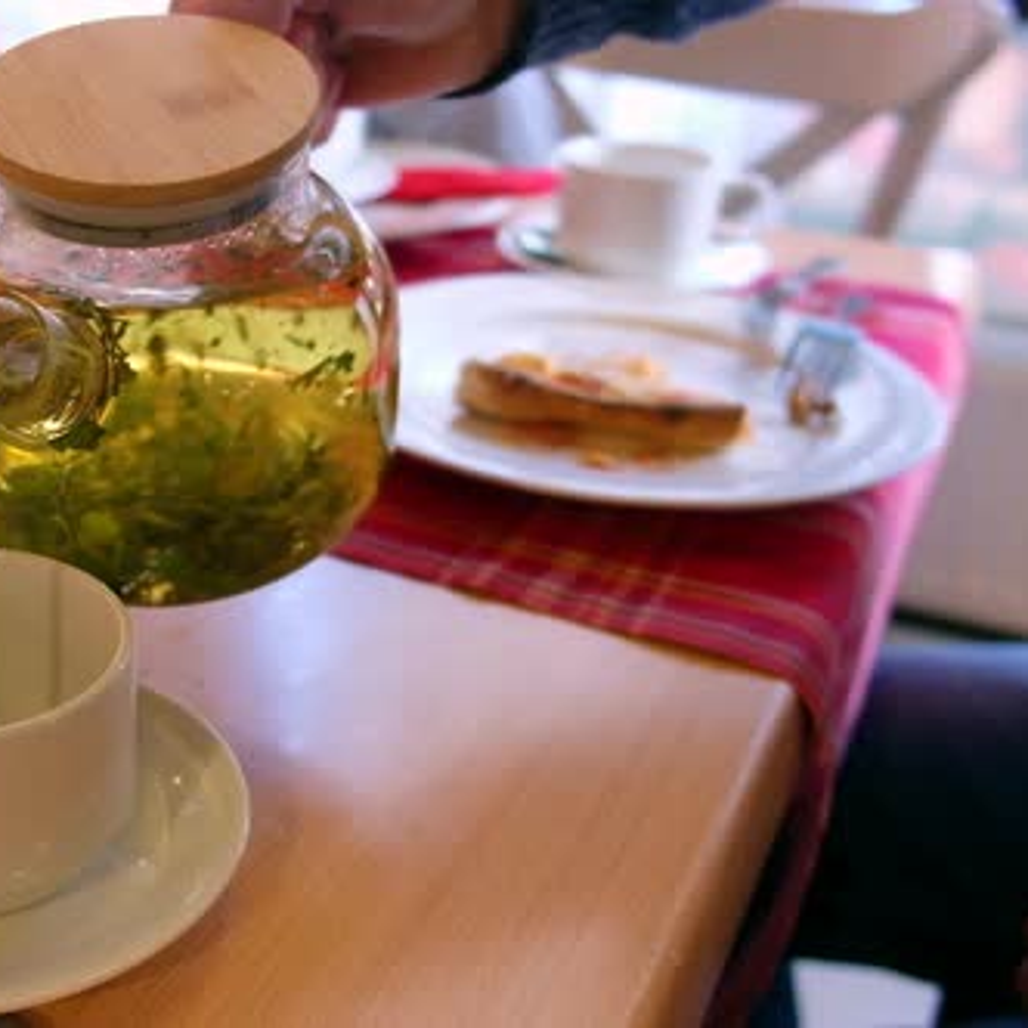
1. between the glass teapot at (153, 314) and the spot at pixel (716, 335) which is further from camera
spot at pixel (716, 335)
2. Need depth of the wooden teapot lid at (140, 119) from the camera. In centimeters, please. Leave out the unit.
59.1
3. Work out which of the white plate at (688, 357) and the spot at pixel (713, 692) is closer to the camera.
spot at pixel (713, 692)
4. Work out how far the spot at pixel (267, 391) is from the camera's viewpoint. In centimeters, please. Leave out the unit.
63.8
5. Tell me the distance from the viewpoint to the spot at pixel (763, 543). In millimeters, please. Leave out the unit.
777
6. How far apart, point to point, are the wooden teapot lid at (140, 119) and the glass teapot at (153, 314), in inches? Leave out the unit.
2.2
